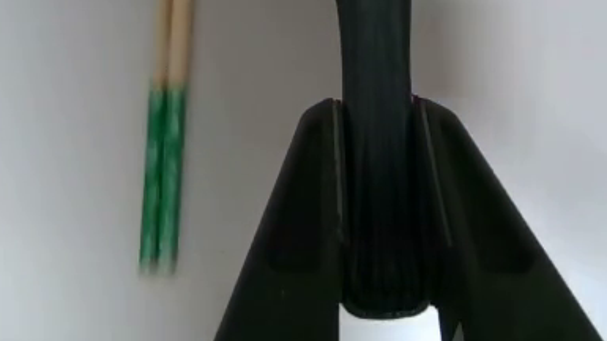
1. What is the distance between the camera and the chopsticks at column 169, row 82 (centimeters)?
21.1
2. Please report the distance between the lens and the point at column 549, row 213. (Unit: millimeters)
210
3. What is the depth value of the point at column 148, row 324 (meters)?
0.242
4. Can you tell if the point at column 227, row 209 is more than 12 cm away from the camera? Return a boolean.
True
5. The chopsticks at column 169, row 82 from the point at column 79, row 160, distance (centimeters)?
5.3
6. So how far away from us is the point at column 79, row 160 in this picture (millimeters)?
226
